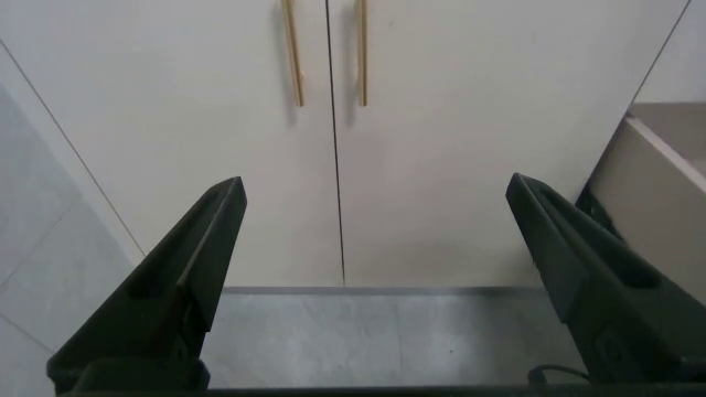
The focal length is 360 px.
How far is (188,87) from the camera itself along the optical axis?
45.5 cm

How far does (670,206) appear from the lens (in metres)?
0.452

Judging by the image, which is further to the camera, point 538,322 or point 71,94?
point 538,322

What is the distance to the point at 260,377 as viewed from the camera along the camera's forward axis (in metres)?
0.722

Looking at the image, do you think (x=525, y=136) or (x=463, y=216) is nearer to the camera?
(x=525, y=136)

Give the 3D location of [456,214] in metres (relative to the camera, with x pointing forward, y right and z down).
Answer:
(0.614, 0.182, 0.021)

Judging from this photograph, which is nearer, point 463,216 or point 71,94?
point 71,94

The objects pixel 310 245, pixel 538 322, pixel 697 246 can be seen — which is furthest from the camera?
pixel 538 322

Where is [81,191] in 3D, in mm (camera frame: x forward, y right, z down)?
(566, -426, -17)

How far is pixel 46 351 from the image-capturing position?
0.510 metres

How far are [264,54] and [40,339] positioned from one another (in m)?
0.502

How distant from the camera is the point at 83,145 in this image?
1.694 ft

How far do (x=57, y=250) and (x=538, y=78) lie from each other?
0.705 m

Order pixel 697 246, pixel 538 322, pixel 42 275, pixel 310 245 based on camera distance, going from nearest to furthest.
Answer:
pixel 697 246 < pixel 42 275 < pixel 310 245 < pixel 538 322

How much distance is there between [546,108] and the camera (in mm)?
474

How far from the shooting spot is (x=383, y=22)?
400 mm

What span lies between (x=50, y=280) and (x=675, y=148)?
926 mm

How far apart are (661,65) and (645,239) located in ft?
0.745

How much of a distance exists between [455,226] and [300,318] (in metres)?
0.403

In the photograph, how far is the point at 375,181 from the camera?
0.561 m

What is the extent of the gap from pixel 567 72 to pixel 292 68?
33.7cm

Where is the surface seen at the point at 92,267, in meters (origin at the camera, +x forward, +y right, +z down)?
(0.582, -0.420, 0.107)

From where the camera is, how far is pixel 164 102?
0.470 metres
